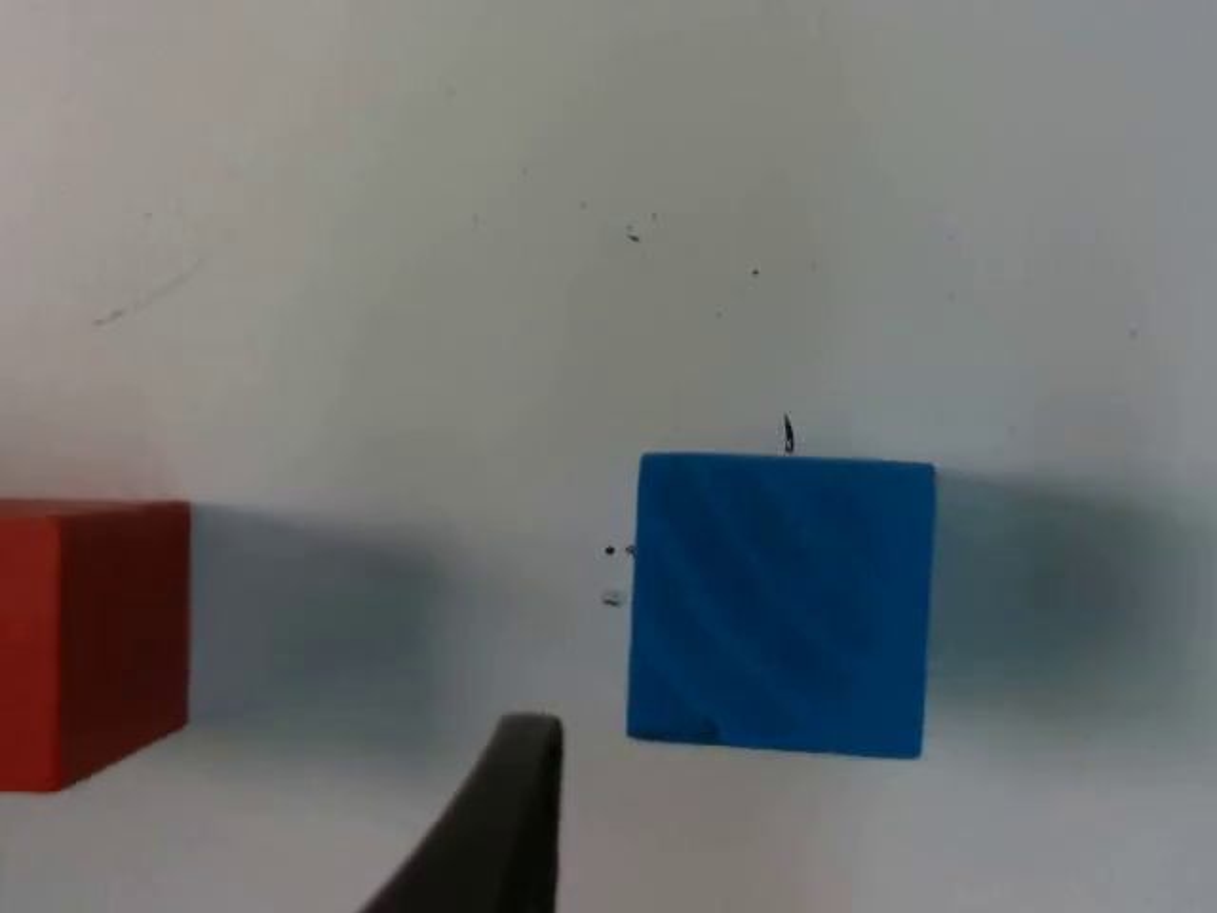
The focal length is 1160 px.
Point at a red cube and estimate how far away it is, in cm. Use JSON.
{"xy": [84, 641], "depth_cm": 21.5}
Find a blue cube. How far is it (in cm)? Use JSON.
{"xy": [784, 602], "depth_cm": 19.0}
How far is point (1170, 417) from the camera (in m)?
0.23
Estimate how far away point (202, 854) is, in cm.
25.5
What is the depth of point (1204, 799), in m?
0.23
